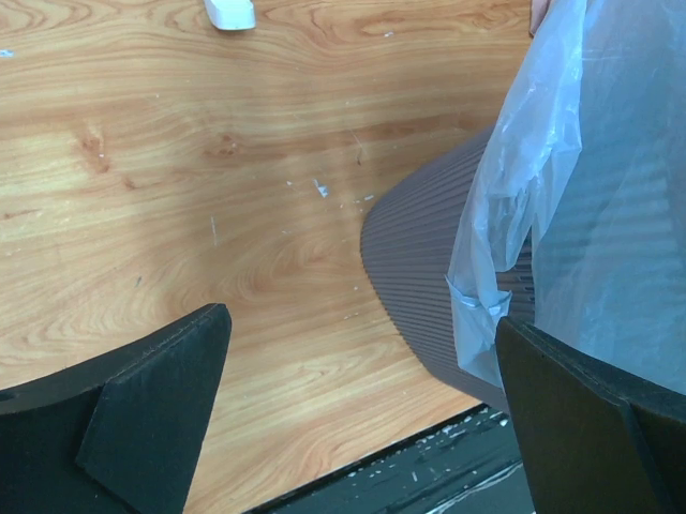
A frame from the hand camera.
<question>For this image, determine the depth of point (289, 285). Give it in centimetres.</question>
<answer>Estimated at 37.3 centimetres.</answer>
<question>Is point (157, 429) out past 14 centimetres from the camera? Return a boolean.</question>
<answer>False</answer>
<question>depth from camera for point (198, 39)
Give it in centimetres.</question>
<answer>It's about 35.8 centimetres away.</answer>
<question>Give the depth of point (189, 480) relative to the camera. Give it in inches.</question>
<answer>Roughly 4.7 inches from the viewpoint.</answer>
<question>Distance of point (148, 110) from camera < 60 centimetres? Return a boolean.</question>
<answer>True</answer>
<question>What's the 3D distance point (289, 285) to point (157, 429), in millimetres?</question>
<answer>The distance is about 272 millimetres.</answer>
